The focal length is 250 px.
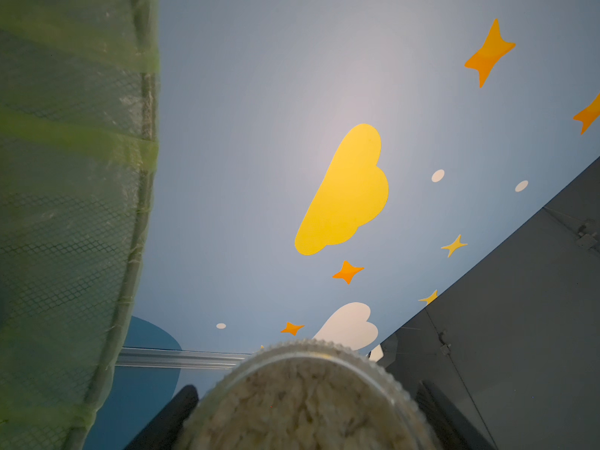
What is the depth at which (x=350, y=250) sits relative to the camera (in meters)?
0.506

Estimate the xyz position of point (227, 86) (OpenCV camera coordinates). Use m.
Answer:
(-0.085, -0.151, 0.311)

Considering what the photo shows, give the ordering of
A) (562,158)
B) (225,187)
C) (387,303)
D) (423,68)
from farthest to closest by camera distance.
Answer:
(387,303)
(562,158)
(225,187)
(423,68)

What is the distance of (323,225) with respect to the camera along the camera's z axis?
1.495ft

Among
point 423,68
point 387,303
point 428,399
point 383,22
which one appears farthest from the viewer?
point 387,303

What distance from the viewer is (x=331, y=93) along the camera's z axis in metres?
0.328

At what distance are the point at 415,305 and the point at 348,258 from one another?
0.294 m

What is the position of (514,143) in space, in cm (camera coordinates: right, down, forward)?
(34.3, -11.9, 40.6)

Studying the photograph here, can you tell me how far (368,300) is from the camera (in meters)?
0.629

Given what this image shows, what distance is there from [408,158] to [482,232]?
26.8cm

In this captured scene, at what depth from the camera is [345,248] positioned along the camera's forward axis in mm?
502

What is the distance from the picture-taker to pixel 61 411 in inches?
5.32

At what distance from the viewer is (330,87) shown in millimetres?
324

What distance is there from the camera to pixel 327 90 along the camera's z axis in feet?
1.066

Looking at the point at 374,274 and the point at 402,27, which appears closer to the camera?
the point at 402,27

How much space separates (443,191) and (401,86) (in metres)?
0.199

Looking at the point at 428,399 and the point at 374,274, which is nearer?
the point at 428,399

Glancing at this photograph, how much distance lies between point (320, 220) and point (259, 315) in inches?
11.71

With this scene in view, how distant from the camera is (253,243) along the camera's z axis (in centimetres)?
46.2

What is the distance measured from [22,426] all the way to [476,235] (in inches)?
25.82

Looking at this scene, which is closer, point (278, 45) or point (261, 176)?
point (278, 45)

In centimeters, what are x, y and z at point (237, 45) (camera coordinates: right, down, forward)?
(-6.7, -18.1, 28.9)

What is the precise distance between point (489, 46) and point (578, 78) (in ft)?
0.514
